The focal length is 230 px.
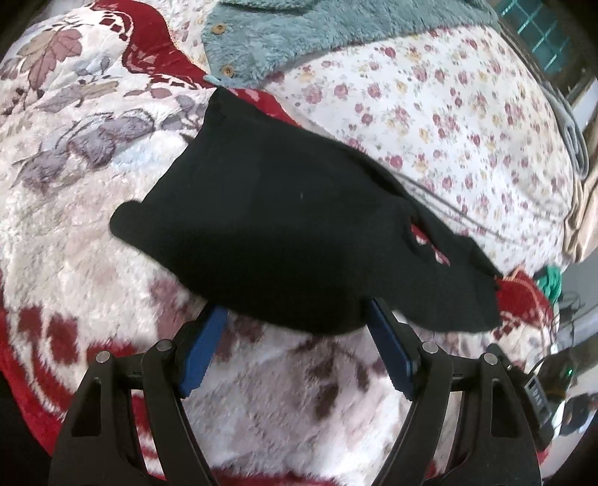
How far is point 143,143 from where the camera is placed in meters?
0.145

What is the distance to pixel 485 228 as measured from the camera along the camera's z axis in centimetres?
38.3

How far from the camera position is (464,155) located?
0.352 m

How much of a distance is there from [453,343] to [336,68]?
17.88 inches

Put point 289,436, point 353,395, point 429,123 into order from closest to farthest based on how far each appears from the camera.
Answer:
point 289,436 < point 353,395 < point 429,123

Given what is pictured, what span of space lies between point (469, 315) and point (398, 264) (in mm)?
188

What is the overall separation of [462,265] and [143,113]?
1.703 ft

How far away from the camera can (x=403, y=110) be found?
33.3 centimetres

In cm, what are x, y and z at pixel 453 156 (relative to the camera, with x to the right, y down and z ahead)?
(31.1, -17.4, 35.0)

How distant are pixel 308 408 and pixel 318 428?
1.7 cm

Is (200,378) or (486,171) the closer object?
(200,378)

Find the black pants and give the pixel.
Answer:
[269,224]

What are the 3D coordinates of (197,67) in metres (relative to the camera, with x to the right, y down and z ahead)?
(-0.195, -0.353, 0.323)

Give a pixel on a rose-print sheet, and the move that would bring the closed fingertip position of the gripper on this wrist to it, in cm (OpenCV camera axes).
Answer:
[448,111], offset (30.8, -30.3, 19.9)

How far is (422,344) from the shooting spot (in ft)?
0.239

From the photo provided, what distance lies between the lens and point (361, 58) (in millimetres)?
307

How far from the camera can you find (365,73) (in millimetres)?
317

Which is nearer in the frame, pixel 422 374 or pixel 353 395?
pixel 422 374

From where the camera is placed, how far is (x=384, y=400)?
5.19 inches
